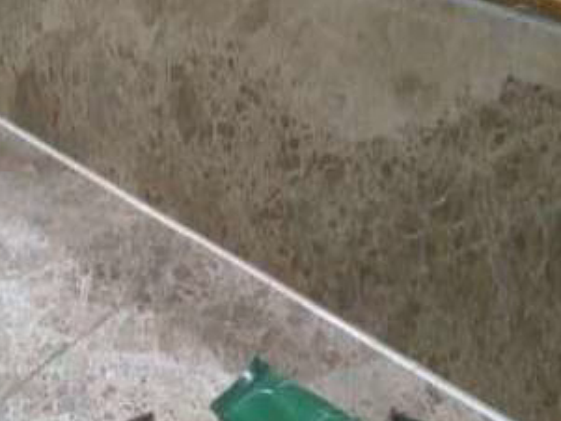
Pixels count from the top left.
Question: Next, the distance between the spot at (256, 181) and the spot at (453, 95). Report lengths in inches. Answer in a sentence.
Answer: I get 4.0 inches.

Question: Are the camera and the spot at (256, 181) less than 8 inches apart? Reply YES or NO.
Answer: NO

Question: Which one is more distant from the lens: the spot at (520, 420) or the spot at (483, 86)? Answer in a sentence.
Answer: The spot at (520, 420) is further.

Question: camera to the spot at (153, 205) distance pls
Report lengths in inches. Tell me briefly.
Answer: Somewhere near 13.2 inches.

